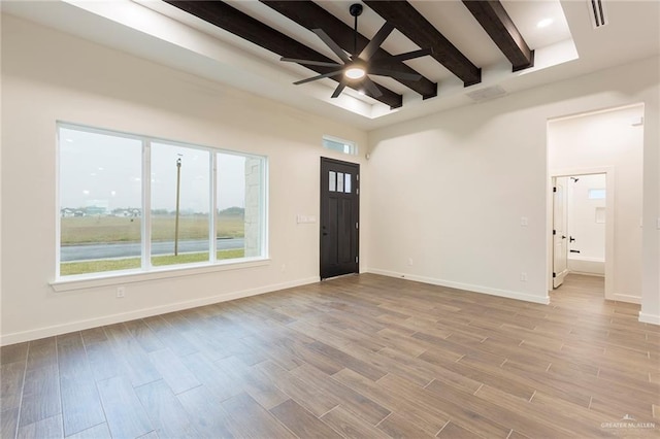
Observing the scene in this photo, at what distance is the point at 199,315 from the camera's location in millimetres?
3857

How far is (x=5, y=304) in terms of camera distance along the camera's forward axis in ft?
9.73

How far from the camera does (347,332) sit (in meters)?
3.34

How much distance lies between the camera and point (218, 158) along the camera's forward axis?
4.66 meters

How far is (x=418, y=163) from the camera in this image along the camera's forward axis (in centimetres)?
604

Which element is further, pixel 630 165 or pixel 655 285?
pixel 630 165

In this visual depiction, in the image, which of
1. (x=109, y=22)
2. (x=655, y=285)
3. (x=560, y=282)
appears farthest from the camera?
(x=560, y=282)

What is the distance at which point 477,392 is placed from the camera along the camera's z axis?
221cm

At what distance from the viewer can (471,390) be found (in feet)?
7.33

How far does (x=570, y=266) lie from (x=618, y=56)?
5022 mm

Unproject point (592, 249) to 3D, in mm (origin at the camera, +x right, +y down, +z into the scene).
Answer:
(6196, 718, 6883)

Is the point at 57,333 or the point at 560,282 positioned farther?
the point at 560,282

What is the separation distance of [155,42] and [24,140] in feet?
5.69

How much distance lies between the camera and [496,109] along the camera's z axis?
4953 millimetres

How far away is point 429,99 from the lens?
5.18 m

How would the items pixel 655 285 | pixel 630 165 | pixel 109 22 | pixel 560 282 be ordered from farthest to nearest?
pixel 560 282 > pixel 630 165 > pixel 655 285 > pixel 109 22

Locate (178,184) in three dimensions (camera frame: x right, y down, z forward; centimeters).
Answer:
(-222, -51, 428)

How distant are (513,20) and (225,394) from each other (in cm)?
487

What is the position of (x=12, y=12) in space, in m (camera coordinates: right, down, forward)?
(-3.21, -2.10, 2.96)

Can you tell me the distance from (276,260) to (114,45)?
370 centimetres

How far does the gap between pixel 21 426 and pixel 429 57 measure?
558 centimetres

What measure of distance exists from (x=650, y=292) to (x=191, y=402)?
5245 millimetres
